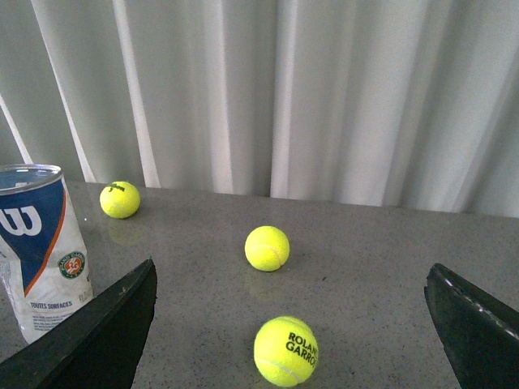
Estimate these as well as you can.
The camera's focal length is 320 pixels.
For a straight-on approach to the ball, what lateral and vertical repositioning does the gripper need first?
Roughly 17 mm right and 206 mm down.

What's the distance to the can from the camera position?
289 mm from the camera.

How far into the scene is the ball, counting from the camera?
Depth: 304 mm.

